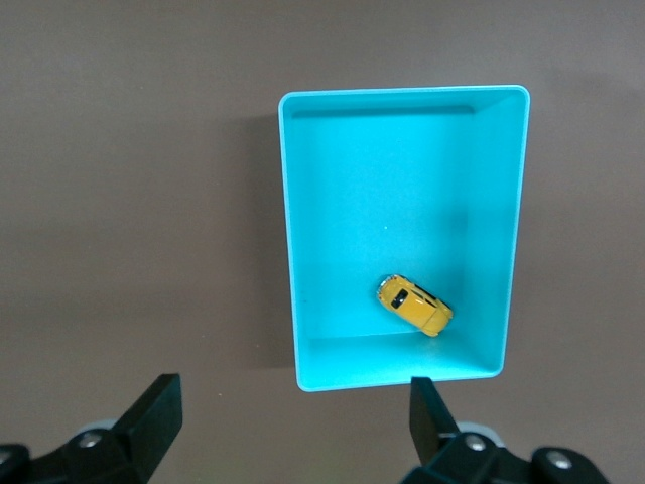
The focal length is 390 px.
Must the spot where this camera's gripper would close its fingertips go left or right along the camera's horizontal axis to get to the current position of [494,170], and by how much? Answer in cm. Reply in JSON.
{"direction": "right", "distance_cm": 19.9}

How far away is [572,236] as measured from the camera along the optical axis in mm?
525

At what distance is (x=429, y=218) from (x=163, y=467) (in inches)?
20.67

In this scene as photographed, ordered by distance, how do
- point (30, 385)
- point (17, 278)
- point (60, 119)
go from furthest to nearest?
point (30, 385), point (17, 278), point (60, 119)

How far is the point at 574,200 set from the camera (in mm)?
512

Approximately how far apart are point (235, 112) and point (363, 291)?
0.275 meters

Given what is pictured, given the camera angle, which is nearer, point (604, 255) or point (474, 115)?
point (474, 115)

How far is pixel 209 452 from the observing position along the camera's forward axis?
22.39 inches

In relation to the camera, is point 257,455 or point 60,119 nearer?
point 60,119

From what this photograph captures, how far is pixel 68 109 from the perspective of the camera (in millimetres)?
439

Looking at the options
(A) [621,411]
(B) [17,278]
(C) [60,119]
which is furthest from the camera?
(A) [621,411]

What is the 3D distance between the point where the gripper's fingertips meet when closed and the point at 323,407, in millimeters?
437

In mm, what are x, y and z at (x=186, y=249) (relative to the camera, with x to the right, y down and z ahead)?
(-173, 8, 490)

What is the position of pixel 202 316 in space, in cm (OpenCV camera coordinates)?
(-16.2, 9.6, 51.4)

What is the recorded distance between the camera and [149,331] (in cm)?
51.4

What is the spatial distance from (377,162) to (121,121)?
11.94 inches

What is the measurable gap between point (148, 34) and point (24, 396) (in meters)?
0.497

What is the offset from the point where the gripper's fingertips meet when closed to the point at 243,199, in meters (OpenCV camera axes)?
(-0.089, -0.114, 0.315)

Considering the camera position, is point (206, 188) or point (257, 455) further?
point (257, 455)

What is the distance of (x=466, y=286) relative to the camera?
519mm

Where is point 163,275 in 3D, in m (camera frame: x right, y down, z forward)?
(-0.205, 0.041, 0.496)

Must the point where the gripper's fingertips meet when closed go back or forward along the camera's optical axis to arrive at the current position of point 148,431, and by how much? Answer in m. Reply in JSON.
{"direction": "back", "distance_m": 0.042}

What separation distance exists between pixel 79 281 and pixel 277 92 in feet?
1.123

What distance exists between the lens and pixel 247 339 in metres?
0.527

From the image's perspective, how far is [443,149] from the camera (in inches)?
18.83

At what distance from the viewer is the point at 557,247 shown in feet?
1.730

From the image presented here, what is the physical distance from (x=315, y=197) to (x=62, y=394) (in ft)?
1.437
